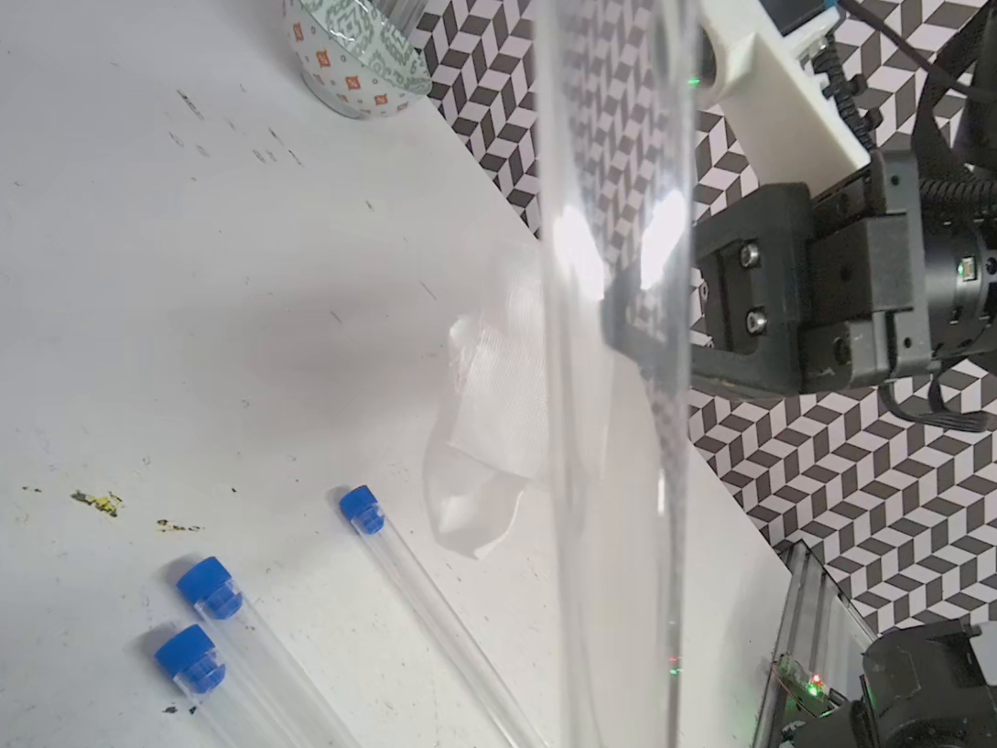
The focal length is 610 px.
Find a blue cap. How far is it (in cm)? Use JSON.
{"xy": [189, 663], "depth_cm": 21.6}
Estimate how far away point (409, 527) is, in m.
0.326
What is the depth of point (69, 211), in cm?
28.5
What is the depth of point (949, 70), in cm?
22.8
